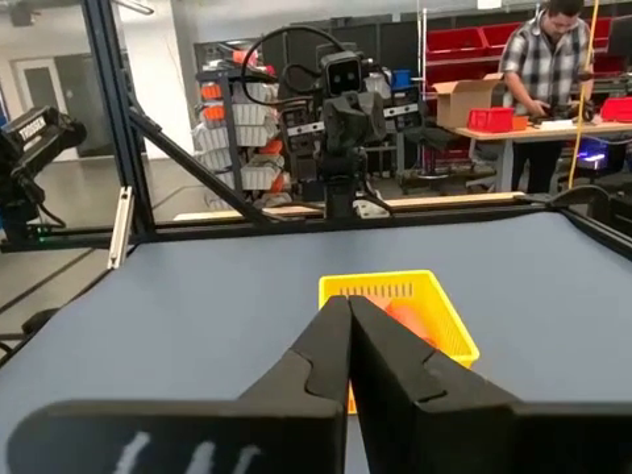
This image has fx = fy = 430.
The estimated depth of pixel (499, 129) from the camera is 238.8 centimetres.
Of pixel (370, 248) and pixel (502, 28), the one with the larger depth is pixel (502, 28).
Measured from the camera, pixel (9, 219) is 74.3 centimetres away.
